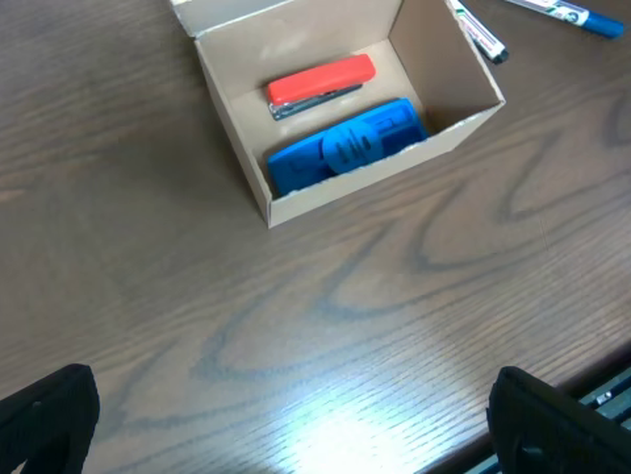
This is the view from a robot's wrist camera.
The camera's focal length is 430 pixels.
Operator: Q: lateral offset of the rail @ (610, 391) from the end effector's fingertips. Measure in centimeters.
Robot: Right 27 centimetres
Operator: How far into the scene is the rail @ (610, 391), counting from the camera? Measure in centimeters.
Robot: 36 centimetres
